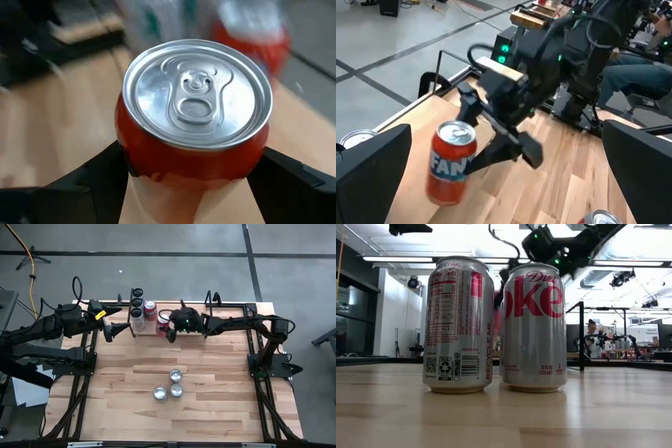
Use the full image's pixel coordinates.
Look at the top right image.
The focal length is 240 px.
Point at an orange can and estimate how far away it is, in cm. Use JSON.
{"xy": [450, 163], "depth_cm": 31.7}
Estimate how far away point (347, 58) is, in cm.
232.0
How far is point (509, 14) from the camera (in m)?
4.816
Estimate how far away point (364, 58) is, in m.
2.391
